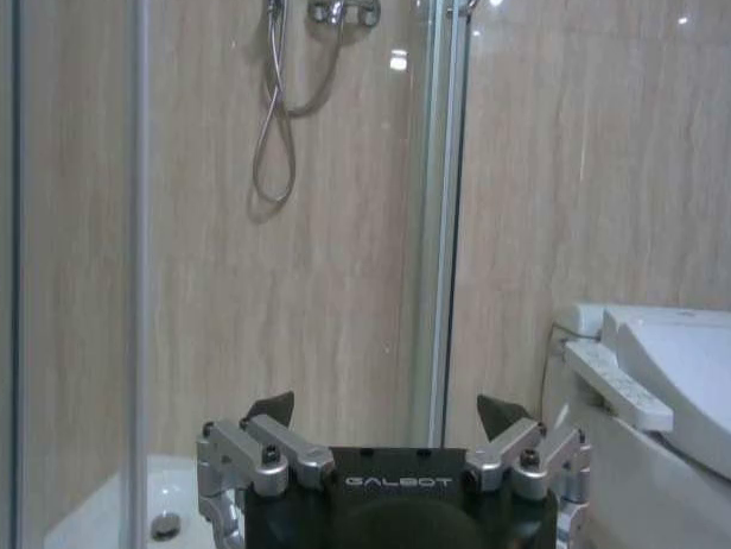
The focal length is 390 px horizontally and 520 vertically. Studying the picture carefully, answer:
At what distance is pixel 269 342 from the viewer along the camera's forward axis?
1.129 metres

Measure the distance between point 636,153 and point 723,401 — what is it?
68.3 centimetres

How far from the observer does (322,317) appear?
3.719 feet

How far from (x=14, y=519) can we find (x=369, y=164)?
3.089 ft

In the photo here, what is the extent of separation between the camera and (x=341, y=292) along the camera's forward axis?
1.134 metres

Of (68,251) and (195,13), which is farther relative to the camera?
(195,13)

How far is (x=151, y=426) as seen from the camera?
1109 mm

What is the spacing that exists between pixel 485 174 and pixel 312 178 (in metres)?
0.515

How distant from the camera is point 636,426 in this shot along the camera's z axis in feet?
2.276

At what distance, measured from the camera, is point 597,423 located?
0.884m

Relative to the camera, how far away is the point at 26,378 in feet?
1.176

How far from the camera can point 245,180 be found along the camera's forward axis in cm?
112.0

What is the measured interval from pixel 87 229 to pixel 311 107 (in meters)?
0.618

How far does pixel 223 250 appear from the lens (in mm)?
1119

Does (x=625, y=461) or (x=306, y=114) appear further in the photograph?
(x=306, y=114)

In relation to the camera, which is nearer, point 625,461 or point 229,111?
point 625,461

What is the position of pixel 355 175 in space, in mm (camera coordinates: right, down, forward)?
(-28, -219, 1134)

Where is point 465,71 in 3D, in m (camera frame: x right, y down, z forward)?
(0.200, -0.302, 0.764)

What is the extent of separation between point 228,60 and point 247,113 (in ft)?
0.417

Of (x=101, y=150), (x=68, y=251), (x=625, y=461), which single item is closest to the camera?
(x=625, y=461)

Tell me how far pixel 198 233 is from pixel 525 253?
0.965 meters

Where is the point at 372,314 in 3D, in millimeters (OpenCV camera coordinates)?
(20, 87, 1137)

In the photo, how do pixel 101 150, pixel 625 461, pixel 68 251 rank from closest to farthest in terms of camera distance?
pixel 625 461, pixel 68 251, pixel 101 150
